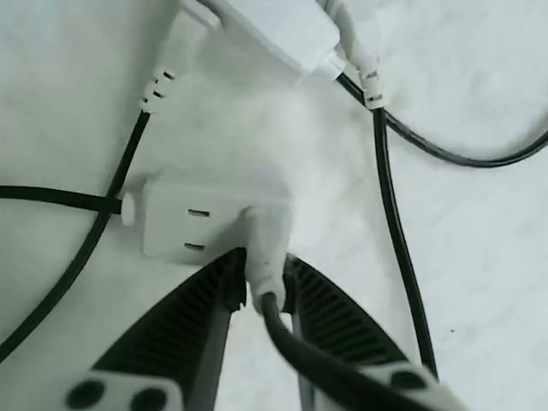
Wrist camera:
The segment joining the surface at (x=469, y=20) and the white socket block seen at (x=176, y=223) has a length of eleven centimetres.
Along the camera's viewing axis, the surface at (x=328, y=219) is thirteen centimetres out.
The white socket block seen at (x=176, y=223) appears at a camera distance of thirteen centimetres.
